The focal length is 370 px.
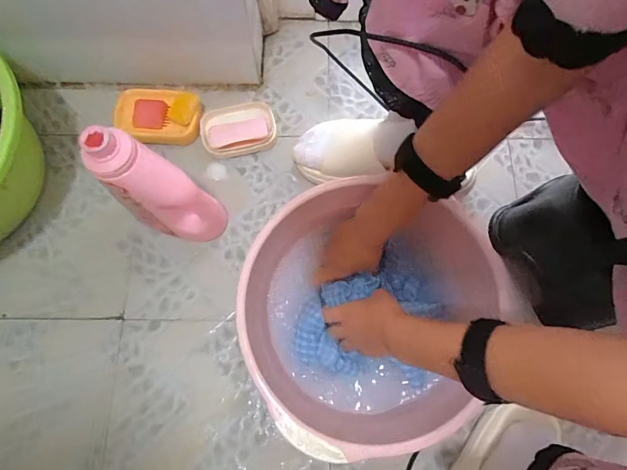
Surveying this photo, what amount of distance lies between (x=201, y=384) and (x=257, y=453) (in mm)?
118

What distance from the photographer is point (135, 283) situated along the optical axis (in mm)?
553

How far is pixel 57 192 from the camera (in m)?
0.600

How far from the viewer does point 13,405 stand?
1.651 feet

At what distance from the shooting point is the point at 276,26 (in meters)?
0.664

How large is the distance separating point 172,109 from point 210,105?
64mm

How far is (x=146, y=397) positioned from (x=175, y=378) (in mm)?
45

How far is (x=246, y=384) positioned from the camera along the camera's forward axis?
51.8 cm

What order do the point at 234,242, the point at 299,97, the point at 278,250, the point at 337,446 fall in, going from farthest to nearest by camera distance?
the point at 299,97
the point at 234,242
the point at 278,250
the point at 337,446

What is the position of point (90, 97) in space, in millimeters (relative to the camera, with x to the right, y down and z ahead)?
(-384, -238, 645)

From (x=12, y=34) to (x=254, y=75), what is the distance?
1.135 feet

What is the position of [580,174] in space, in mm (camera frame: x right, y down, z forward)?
(290, -66, 406)

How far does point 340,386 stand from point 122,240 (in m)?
0.387

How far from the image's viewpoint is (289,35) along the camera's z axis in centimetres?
67.6

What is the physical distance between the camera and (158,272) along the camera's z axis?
1.827 feet

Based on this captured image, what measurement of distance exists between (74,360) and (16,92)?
36.4 cm

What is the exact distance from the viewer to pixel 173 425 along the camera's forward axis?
50.4 centimetres

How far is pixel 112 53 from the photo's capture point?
1.909 ft

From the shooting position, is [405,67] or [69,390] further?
[69,390]

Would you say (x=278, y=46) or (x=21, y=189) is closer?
(x=21, y=189)

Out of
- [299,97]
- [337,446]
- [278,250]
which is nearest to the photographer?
[337,446]

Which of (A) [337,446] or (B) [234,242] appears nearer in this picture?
(A) [337,446]

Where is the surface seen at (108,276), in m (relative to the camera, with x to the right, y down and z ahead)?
(-0.306, 0.061, 0.559)
